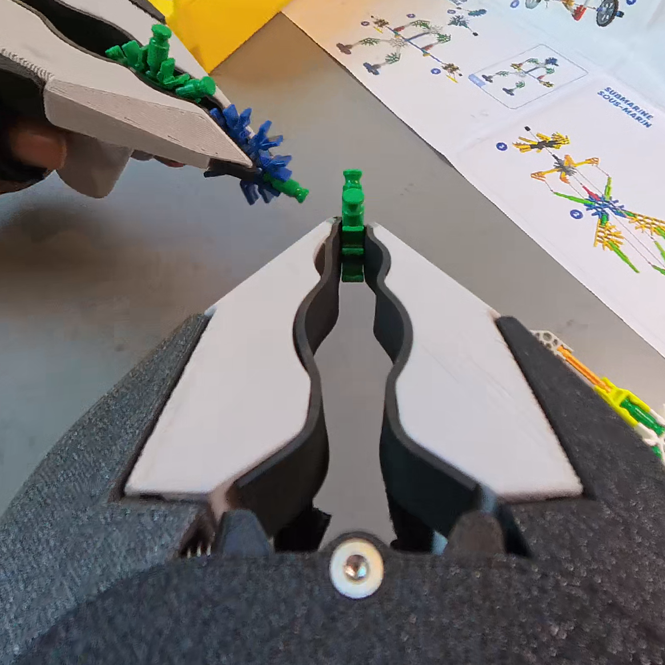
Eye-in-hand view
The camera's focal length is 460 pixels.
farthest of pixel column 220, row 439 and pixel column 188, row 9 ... Pixel column 188, row 9
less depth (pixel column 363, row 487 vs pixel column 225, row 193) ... Pixel column 363, row 487
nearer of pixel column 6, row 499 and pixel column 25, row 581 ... Pixel column 25, row 581
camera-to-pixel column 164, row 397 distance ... 8 centimeters
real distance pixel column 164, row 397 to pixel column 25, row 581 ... 3 centimeters
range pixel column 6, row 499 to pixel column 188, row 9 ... 26 centimeters
